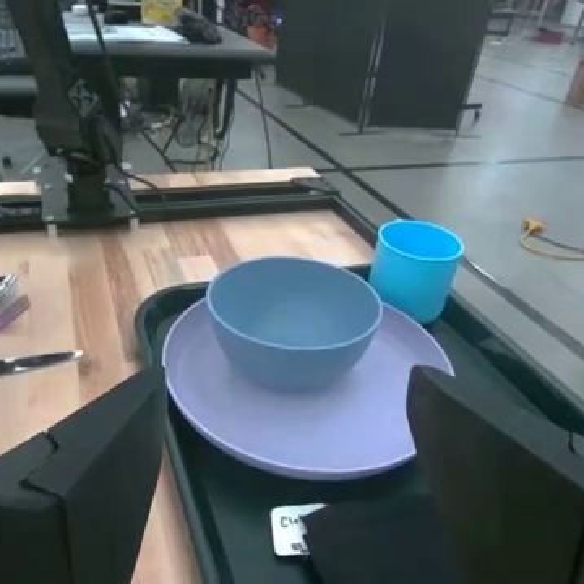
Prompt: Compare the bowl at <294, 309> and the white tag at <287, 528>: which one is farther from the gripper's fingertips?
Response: the bowl

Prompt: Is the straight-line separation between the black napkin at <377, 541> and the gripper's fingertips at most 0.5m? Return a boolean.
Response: true

